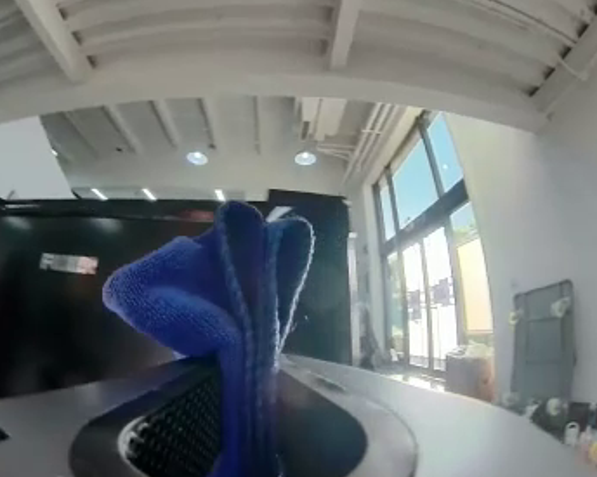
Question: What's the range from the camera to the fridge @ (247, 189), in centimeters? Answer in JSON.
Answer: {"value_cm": null}

Question: What depth does the camera see the point at (479, 332) at, in centimeters? Answer in JSON.
Answer: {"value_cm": 314.7}

Question: Need the farther of the point at (219, 288) and the point at (236, 28) from the camera. Answer in JSON.
Answer: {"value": "point at (236, 28)"}

Question: Do you have the cloth in sight? Answer in JSON.
Answer: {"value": true}

